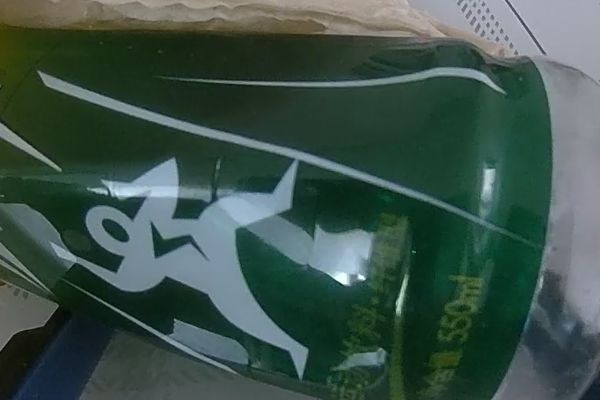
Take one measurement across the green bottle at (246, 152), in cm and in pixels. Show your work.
Actual size ~ 5.2 cm
Edge pixels: (230, 370), (256, 34)
Apparent size = sqrt((256 - 230)**2 + (370 - 34)**2) = 337 px
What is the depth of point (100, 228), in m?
0.064
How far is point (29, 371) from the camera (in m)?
0.066
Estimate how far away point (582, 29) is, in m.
0.176
